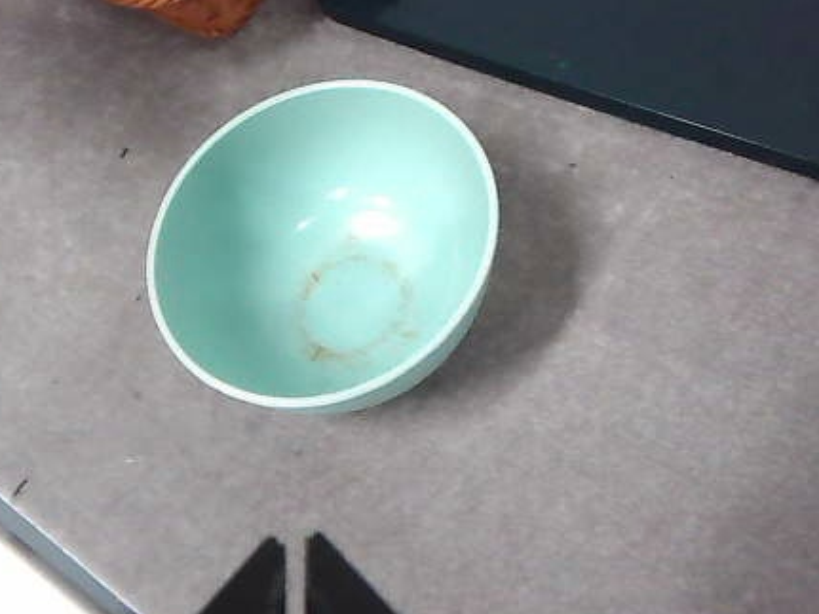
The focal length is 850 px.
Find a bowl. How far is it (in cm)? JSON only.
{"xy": [323, 246], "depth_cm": 33.1}
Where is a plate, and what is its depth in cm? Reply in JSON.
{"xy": [656, 19], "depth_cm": 32.6}
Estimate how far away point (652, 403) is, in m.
0.280
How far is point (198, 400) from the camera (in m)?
0.336
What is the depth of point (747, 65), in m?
0.307
